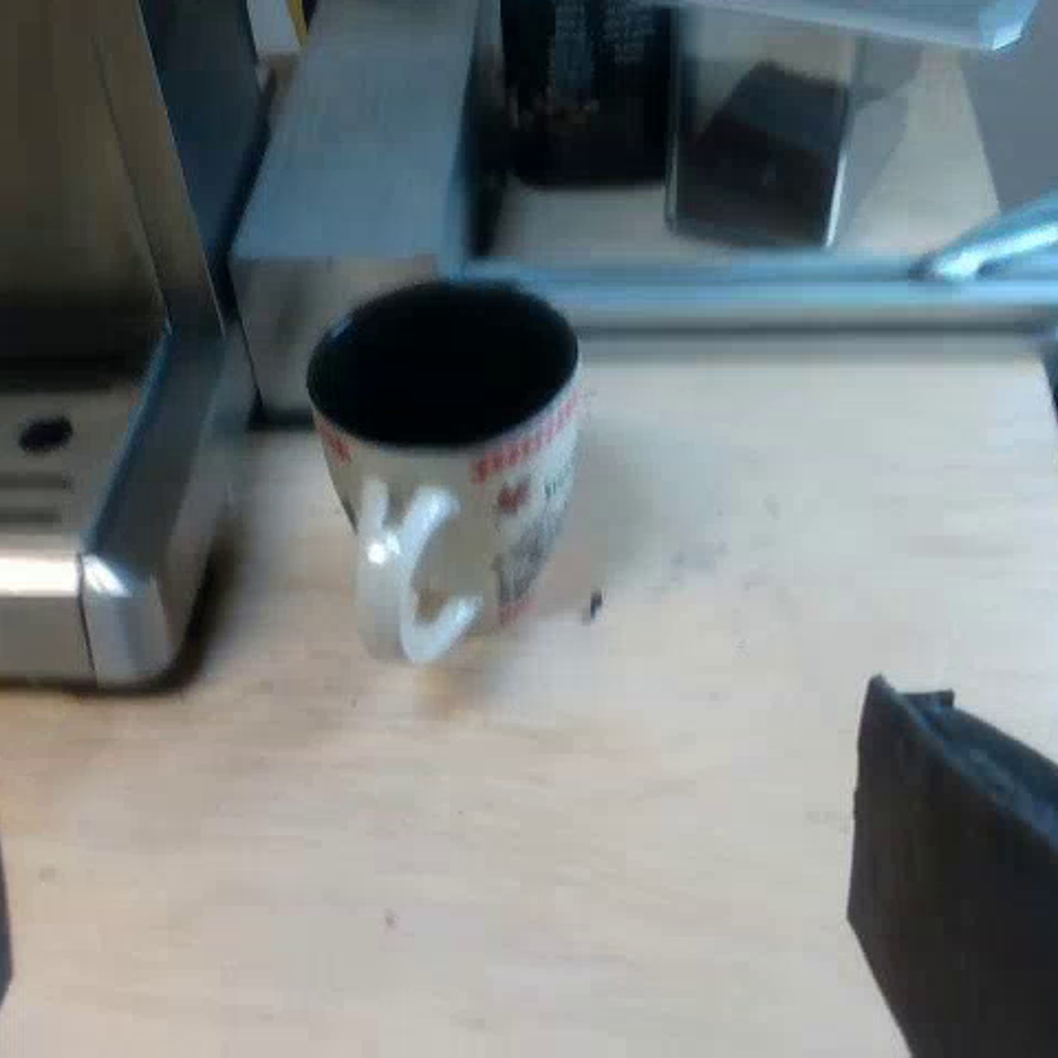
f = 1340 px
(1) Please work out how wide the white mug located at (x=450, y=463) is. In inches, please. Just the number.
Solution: 2.9
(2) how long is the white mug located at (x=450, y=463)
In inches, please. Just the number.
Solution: 4.5
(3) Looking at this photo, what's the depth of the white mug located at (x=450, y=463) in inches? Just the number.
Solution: 14.8
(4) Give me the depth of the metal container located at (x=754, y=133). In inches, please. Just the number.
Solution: 22.6
